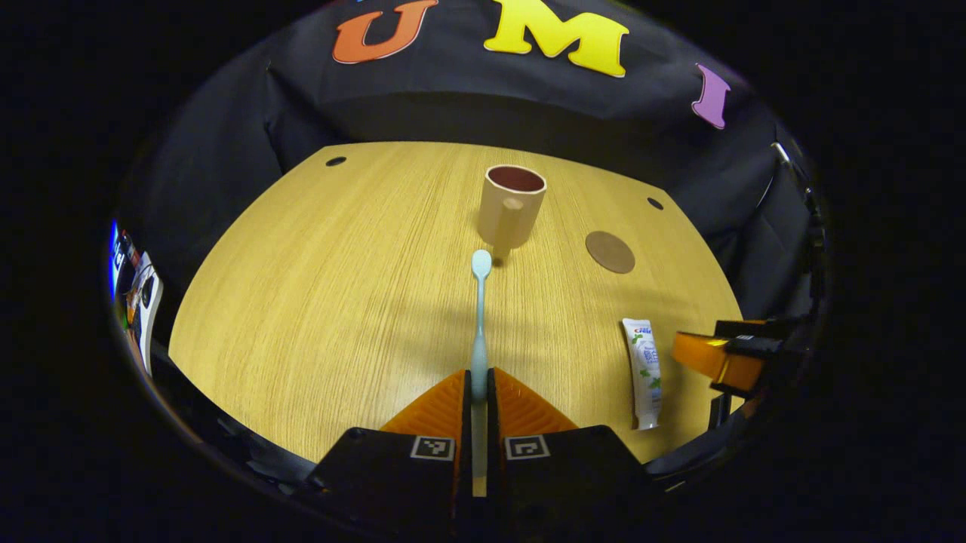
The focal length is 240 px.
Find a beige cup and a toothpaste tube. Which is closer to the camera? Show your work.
Beige cup: at (521, 185), depth ≈ 30.3 cm
Toothpaste tube: at (645, 368), depth ≈ 19.5 cm
Compare the depths: 19.5 < 30.3
Closer: toothpaste tube
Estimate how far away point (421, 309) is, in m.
0.247
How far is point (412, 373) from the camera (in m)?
0.202
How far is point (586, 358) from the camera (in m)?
0.226
